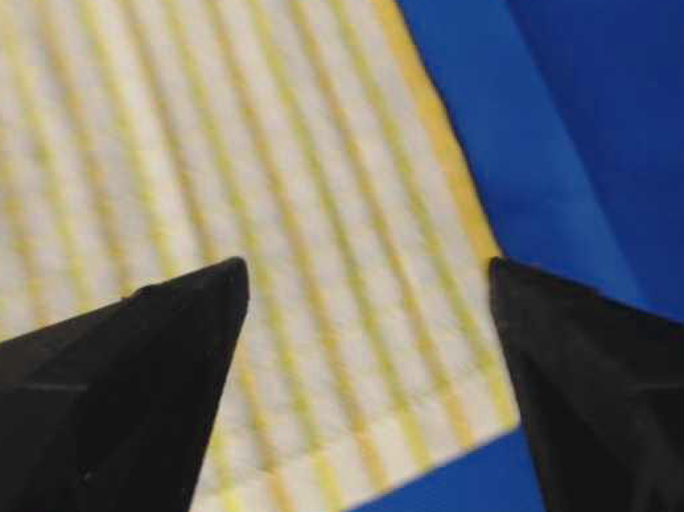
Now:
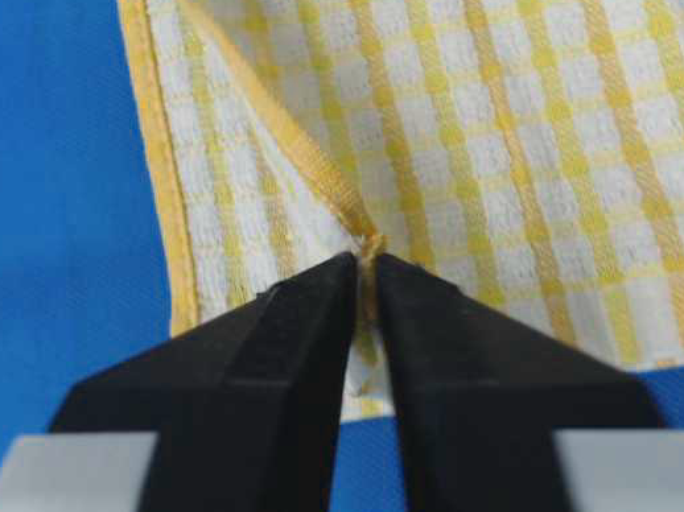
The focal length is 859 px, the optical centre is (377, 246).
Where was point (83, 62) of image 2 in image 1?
out of view
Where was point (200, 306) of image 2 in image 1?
out of view
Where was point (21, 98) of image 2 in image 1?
out of view
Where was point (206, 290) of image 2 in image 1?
out of view
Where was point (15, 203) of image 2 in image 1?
out of view
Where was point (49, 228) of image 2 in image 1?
out of view
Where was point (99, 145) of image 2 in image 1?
out of view
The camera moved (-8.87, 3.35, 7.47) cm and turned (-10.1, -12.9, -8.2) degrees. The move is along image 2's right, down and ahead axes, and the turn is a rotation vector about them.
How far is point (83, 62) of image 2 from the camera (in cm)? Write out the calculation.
Same point in image 1: out of view, so can't triangulate
Depth by eye ≈ 23.3 cm
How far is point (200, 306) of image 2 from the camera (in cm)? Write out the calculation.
Same point in image 1: out of view, so can't triangulate
Depth by eye ≈ 20.0 cm
